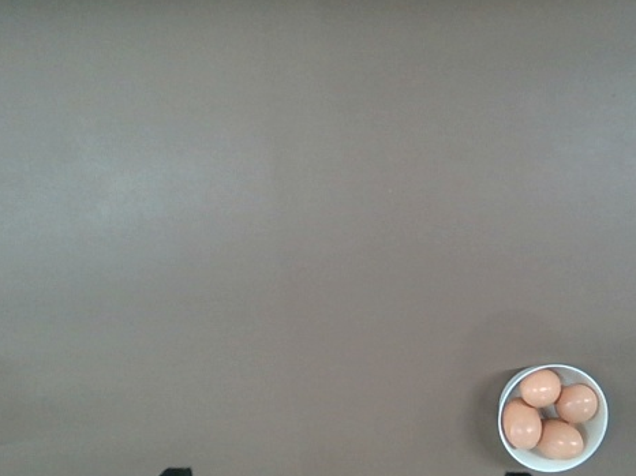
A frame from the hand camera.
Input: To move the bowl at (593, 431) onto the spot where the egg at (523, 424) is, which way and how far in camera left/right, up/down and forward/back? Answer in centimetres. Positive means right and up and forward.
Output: [-8, 1, -1]
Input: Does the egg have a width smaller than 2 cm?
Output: No.
